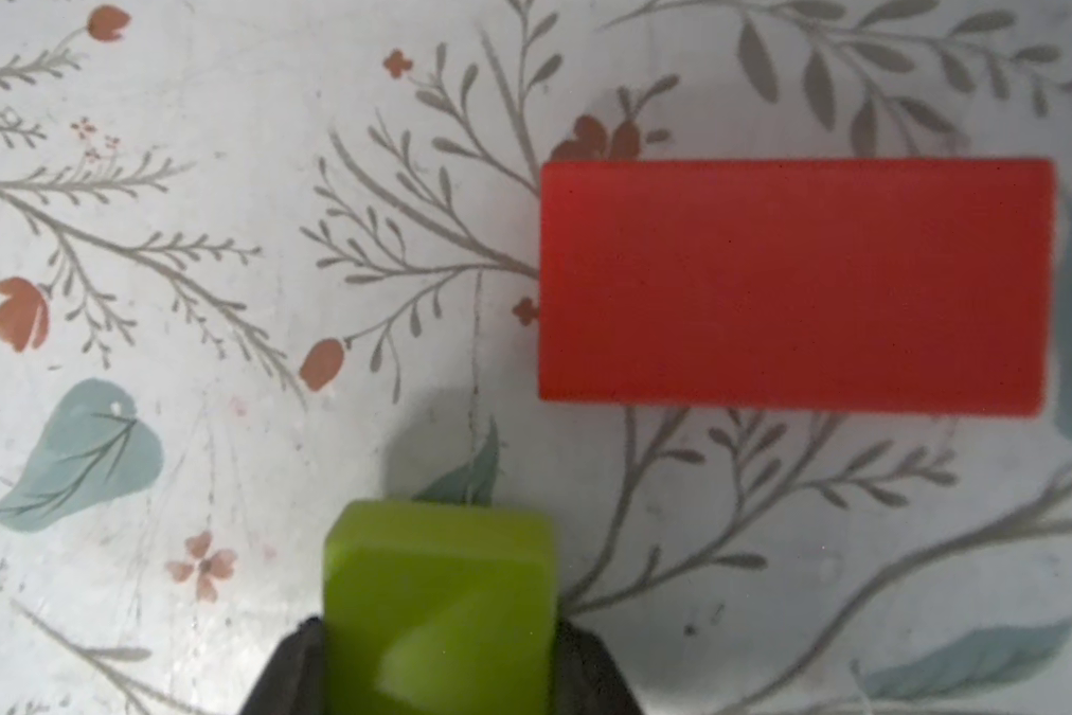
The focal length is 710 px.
> To push the red block seen at x=792, y=285 toward the lime green block seen at x=435, y=633, should I put my hand on the left or right side of the red block seen at x=792, y=285, as seen from the camera?
A. left B. right
B. right
> Would turning the camera to the right make the red block seen at x=792, y=285 drift toward the edge of the frame?
A. no B. yes
A. no
> In image coordinates where y increases downward, which object has the smaller y value: the red block seen at x=792, y=285 or the lime green block seen at x=435, y=633?
A. the red block B. the lime green block
A. the red block
